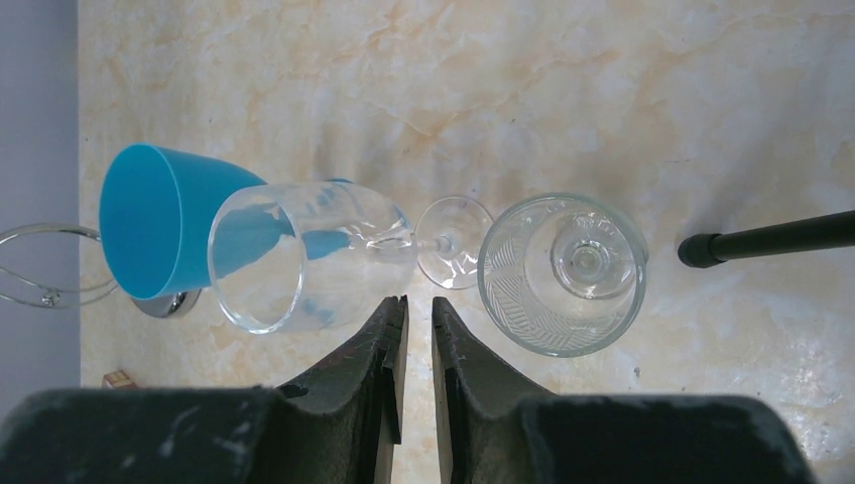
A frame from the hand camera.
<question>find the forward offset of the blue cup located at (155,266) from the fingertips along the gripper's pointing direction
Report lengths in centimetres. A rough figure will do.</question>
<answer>approx. 8 cm</answer>
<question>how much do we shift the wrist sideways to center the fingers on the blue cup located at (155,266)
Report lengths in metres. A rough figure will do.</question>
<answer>left 0.16 m</answer>
